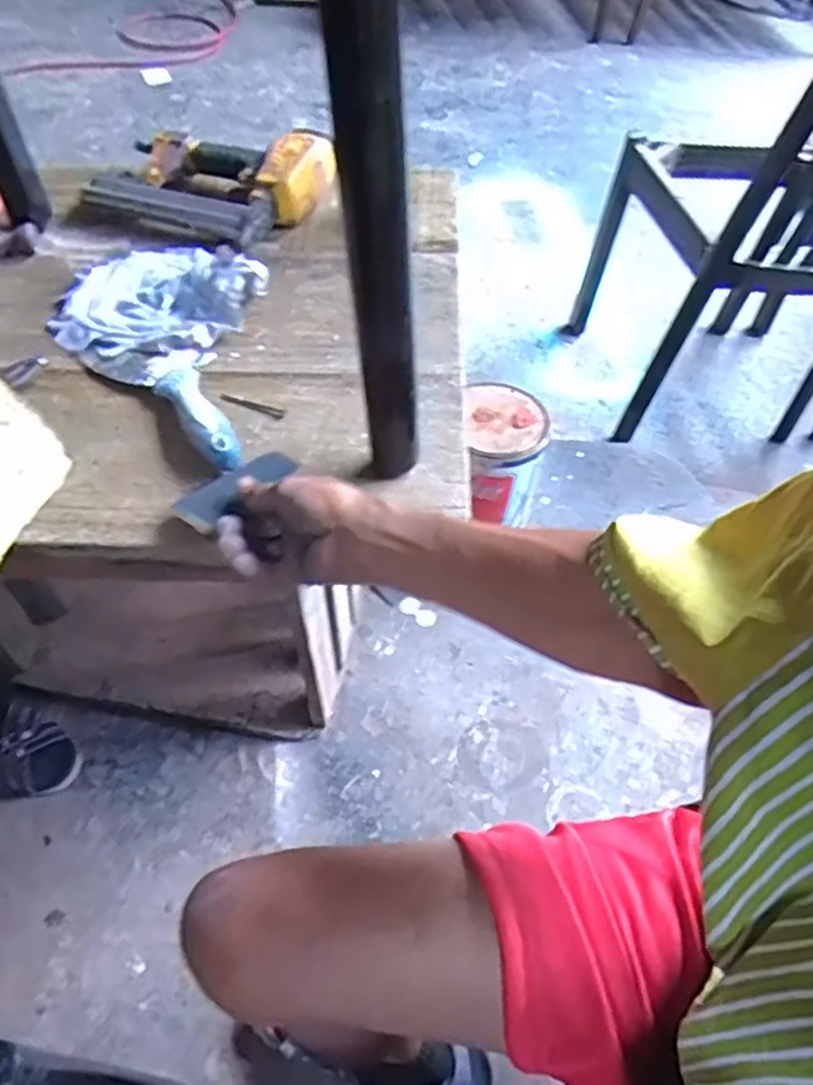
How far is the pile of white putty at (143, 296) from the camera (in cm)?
67.7
